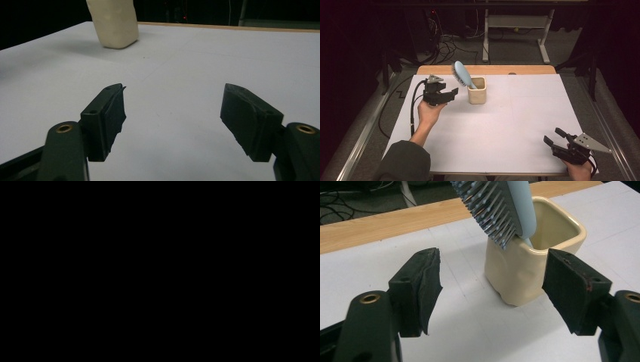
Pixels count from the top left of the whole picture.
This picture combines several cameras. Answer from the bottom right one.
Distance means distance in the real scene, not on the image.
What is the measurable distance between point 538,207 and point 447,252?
15.2 cm

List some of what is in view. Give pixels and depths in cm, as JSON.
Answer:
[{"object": "cream cup", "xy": [525, 275], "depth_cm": 19.3}]

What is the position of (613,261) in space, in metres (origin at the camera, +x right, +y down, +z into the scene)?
(0.233, -0.017, 0.323)

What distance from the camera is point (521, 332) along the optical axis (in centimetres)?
23.5

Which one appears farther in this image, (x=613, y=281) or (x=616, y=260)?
(x=616, y=260)

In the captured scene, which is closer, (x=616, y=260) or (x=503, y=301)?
(x=503, y=301)

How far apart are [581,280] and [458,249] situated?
9.78 inches

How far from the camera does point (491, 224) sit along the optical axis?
0.142 metres

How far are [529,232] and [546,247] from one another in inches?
4.27

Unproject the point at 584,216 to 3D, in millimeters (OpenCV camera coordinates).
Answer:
(222, -117, 398)

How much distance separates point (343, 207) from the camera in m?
1.423

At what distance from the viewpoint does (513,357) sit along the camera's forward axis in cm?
21.5

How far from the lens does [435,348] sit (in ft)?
0.705

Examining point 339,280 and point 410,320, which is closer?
point 410,320

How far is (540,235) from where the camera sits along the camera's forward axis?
0.824 ft

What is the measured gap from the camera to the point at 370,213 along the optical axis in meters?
1.410

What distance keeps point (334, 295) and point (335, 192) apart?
5.611 feet

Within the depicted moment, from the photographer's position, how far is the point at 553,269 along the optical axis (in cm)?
10.2
